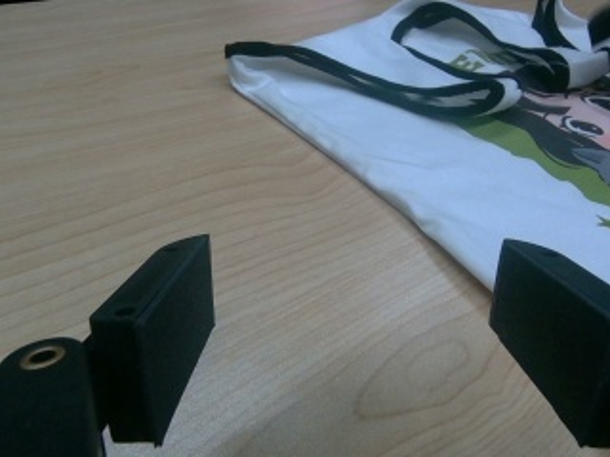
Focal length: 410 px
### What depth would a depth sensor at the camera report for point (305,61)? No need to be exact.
271 millimetres

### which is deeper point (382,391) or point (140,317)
point (382,391)

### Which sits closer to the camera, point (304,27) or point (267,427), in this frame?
point (267,427)

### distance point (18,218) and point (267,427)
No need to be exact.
142 millimetres

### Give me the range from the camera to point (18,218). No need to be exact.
178 millimetres

